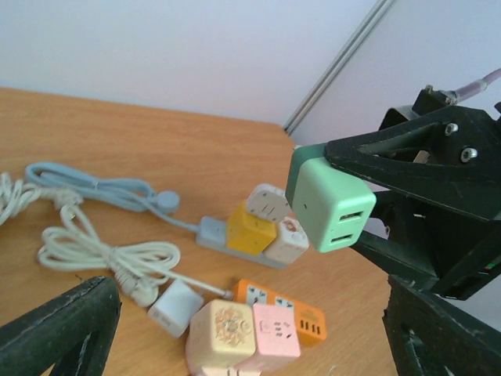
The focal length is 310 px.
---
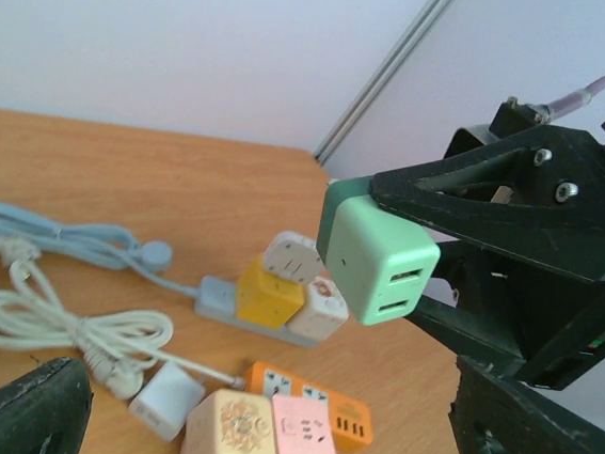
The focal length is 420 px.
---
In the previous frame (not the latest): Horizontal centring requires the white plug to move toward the right.
